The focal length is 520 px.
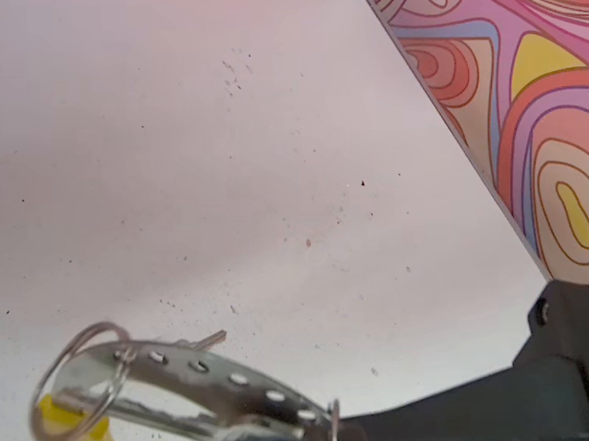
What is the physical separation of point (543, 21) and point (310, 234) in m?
0.431

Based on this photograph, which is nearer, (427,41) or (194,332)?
(194,332)

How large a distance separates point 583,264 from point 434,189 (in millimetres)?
248

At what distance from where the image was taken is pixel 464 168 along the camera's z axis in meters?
0.725

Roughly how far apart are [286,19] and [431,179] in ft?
0.948

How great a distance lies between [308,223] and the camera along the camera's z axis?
573 mm

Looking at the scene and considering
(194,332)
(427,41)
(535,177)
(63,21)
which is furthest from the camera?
(427,41)

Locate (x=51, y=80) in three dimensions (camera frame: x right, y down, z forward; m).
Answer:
(-0.237, -0.131, 0.519)

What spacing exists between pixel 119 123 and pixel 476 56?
0.532 m

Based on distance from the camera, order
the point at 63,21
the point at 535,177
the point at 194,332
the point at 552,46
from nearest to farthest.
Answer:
the point at 194,332
the point at 63,21
the point at 552,46
the point at 535,177

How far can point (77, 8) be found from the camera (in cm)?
57.0

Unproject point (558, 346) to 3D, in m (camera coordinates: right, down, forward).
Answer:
(0.068, 0.030, 0.132)

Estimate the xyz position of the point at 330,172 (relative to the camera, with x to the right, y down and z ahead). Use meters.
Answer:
(0.045, -0.057, 0.617)

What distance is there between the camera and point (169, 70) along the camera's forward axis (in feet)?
1.915

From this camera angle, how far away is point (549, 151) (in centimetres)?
71.4

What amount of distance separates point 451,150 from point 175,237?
0.423 metres

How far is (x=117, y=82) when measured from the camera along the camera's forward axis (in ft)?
1.803

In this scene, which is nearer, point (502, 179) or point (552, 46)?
point (552, 46)

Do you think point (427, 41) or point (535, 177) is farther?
point (427, 41)

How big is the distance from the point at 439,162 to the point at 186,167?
0.358m

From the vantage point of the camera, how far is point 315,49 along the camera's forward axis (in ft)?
2.311

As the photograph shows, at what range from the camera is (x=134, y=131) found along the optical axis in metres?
0.534

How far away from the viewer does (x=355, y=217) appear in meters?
0.603
